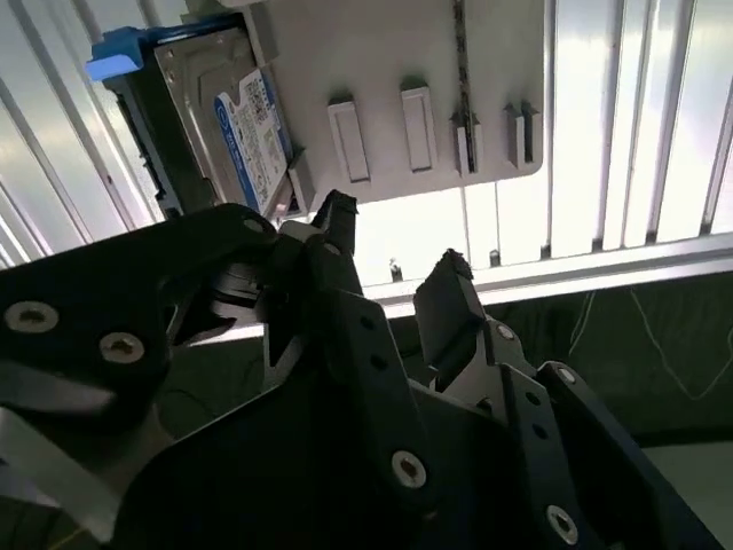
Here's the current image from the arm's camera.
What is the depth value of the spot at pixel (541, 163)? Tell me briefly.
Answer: I'd estimate 29.2 centimetres.
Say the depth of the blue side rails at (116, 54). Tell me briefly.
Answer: Around 14.0 centimetres.
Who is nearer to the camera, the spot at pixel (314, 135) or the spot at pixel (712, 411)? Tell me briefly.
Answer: The spot at pixel (314, 135) is closer to the camera.
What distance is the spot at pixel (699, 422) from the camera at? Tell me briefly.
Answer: 159.8 centimetres.
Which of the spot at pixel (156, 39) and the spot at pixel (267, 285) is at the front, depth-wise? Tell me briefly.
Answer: That's the spot at pixel (267, 285).
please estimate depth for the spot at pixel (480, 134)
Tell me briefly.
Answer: 28.5 centimetres.
